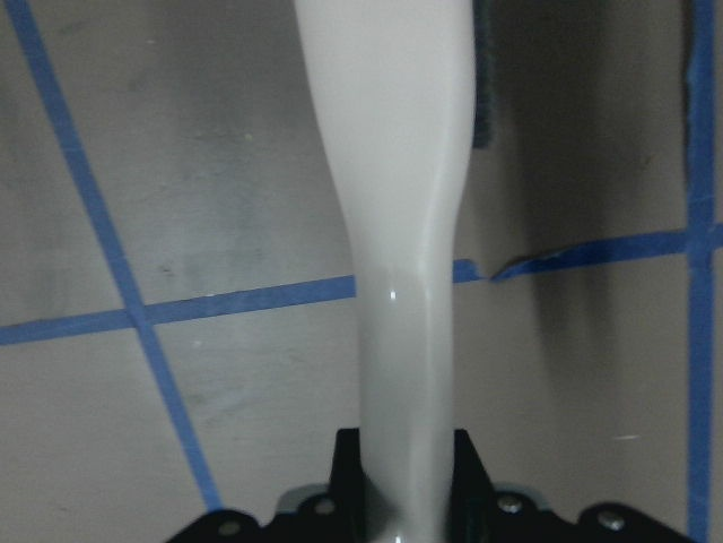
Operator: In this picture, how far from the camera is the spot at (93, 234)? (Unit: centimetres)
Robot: 22.8
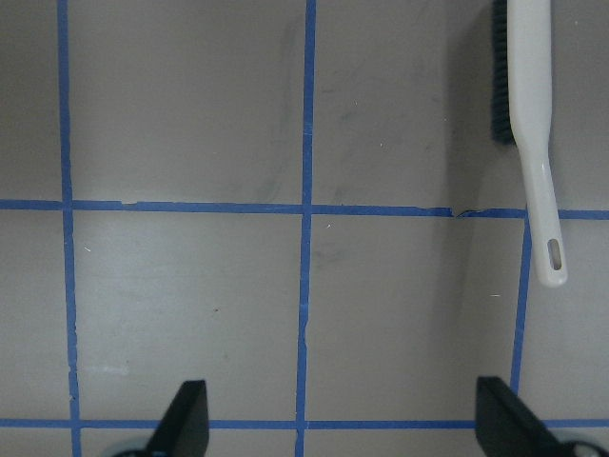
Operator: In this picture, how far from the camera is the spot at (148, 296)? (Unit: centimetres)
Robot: 46.3
